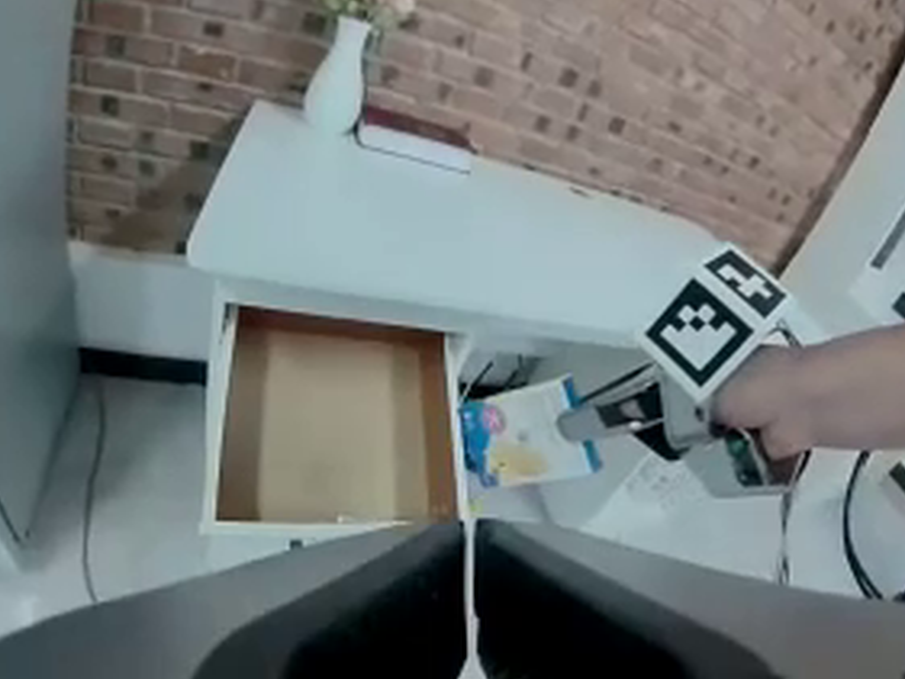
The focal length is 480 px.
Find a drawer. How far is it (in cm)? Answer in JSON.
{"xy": [330, 423], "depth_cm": 65.8}
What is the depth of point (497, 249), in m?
0.73
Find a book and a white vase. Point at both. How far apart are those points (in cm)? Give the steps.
Book: at (394, 136), depth ~ 89.2 cm
White vase: at (336, 85), depth ~ 85.4 cm
Difference across the image ~ 14.2 cm
Depth difference = 89.2 - 85.4 = 3.8 cm
Straight-line distance = sqrt(difference across the image**2 + depth difference**2) = sqrt(14.2**2 + 3.8**2) = 14.7 cm
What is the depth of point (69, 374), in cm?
99.7
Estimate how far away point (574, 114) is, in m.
1.20
